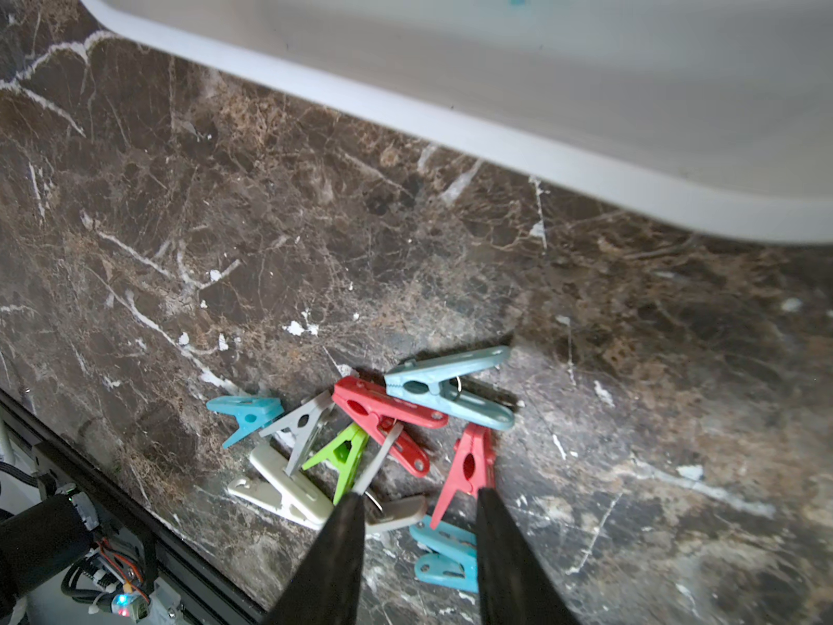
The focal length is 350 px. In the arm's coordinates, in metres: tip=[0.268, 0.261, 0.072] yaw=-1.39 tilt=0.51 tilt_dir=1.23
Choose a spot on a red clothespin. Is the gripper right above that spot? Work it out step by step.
Red clothespin: pixel (469, 476)
Going straight down, the gripper lands at: (474, 422)
Gap right in the picture ≈ -0.002 m
Gap up in the picture ≈ -0.025 m
Picture right, in the arm's axes = (cos(yaw), sin(yaw)) = (cos(-1.39), sin(-1.39)) = (0.180, -0.984)
Picture up, in the arm's axes = (-sin(yaw), cos(yaw)) = (0.984, 0.180)
Move = gap right · picture right + gap up · picture up = -0.002 · (0.180, -0.984) + (-0.025) · (0.984, 0.180) = (-0.025, -0.003) m
Target = tip + move = (0.268, 0.261) + (-0.025, -0.003) = (0.243, 0.258) m
Distance to move = √((-0.025)² + (-0.003)²) = 0.025 m
Lined up (within 0.02 m)? 0.025 ≥ 0.02, so no
